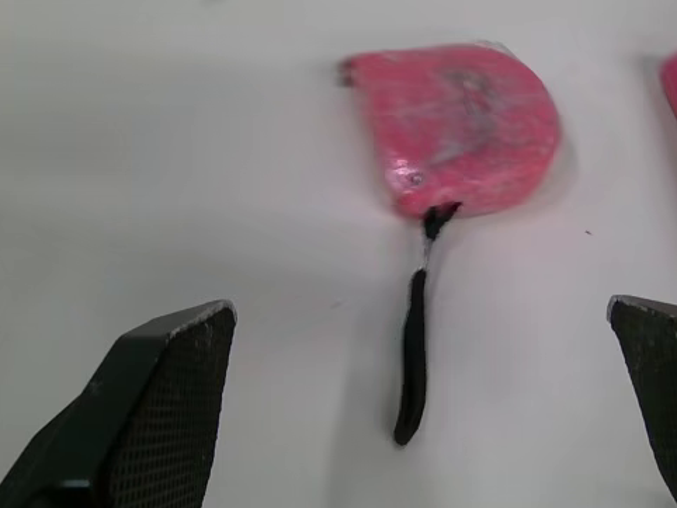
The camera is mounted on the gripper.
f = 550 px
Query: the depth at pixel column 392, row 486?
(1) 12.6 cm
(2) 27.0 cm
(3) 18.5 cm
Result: 1
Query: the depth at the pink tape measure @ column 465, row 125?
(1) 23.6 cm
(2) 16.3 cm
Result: 2
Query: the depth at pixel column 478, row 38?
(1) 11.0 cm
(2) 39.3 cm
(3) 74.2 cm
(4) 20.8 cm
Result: 4
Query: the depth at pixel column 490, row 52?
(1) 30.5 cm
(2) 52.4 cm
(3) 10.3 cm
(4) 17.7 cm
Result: 4
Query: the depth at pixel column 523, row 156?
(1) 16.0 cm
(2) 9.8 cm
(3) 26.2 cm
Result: 1
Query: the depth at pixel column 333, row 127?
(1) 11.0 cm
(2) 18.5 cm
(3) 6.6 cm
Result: 2
